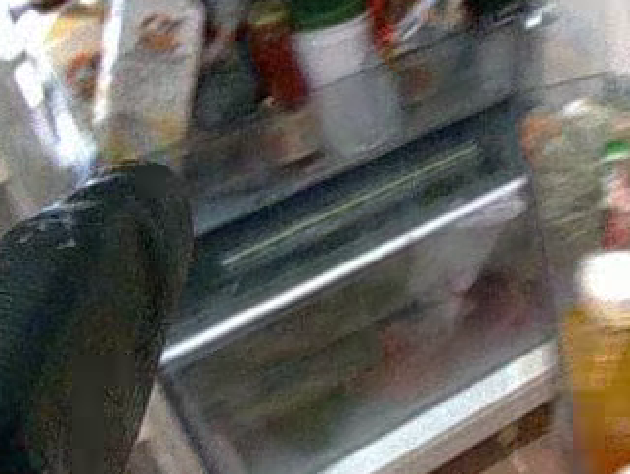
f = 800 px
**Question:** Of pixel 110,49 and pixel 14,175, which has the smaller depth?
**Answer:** pixel 14,175

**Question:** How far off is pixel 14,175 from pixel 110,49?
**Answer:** 17.3 centimetres

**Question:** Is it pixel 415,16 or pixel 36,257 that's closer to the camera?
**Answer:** pixel 36,257

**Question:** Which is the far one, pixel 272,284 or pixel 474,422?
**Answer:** pixel 474,422

